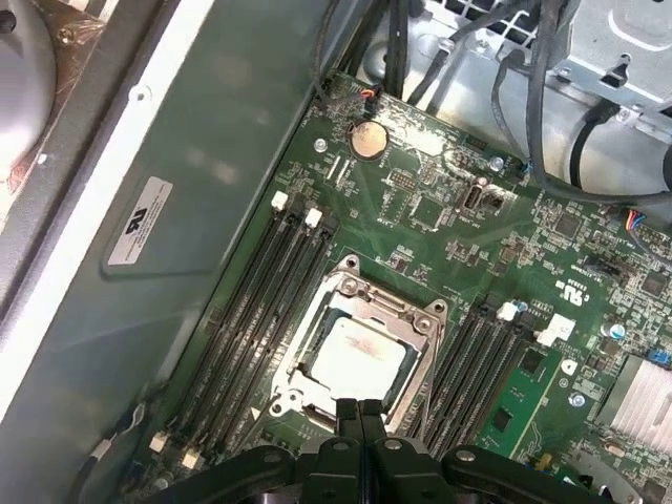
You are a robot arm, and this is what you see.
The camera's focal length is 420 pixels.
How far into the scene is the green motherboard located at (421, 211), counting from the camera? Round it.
24 centimeters.
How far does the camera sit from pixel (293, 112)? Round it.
23 centimeters.
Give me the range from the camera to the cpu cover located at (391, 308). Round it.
23 centimeters.
